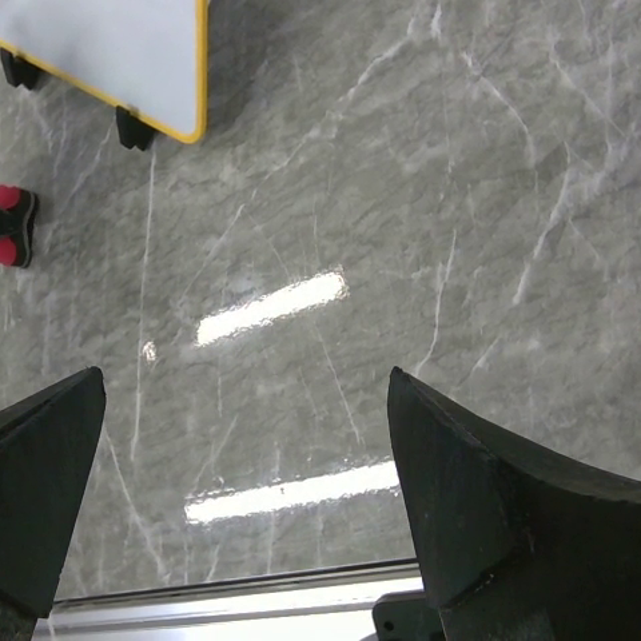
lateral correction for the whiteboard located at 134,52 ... left
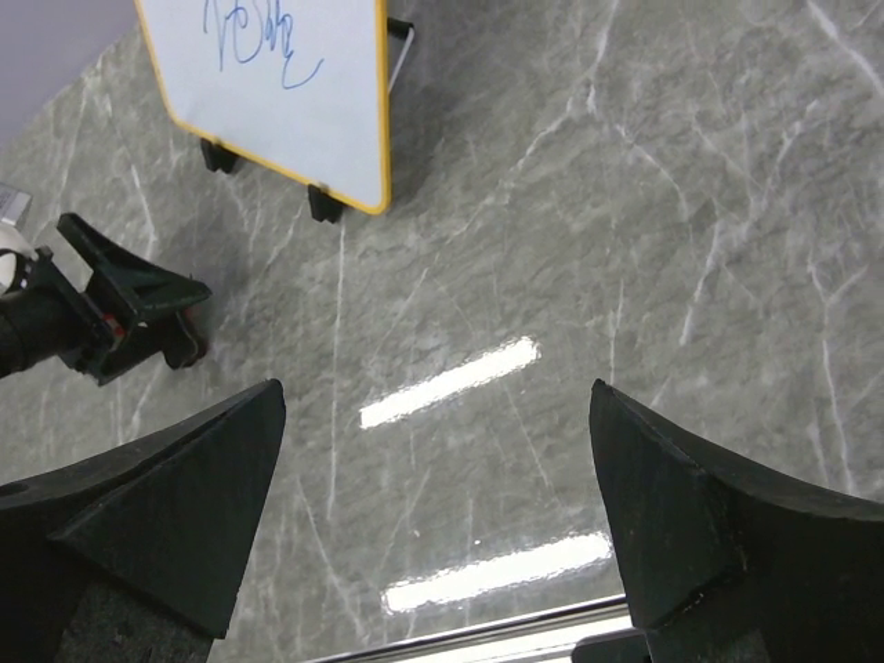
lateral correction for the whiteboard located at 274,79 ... left
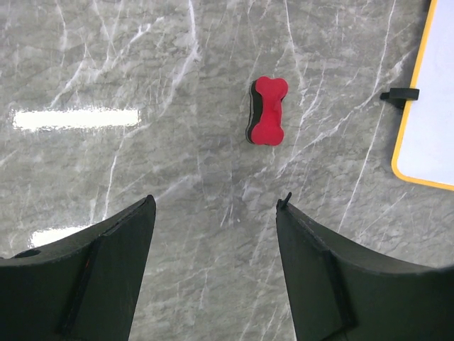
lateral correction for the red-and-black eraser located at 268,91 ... right
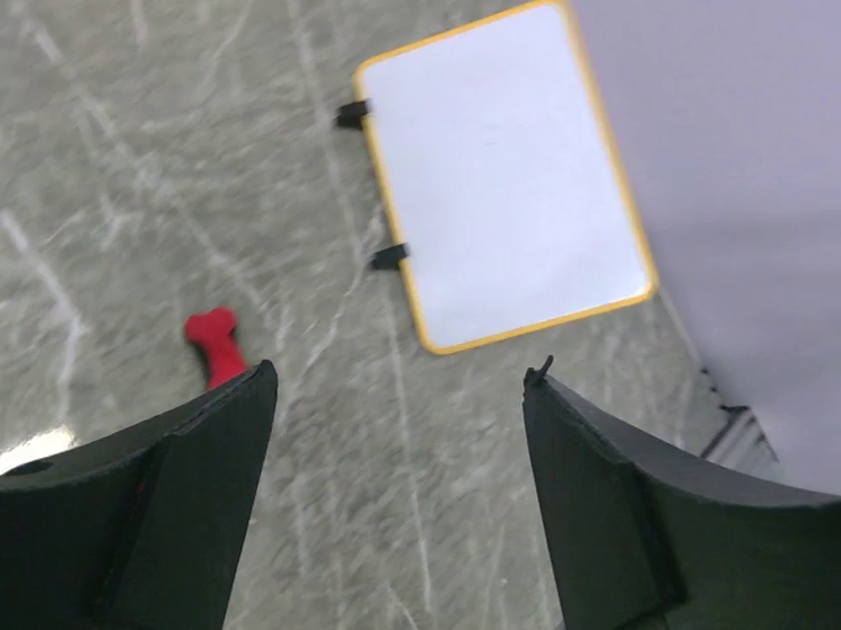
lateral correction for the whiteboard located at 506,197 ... right
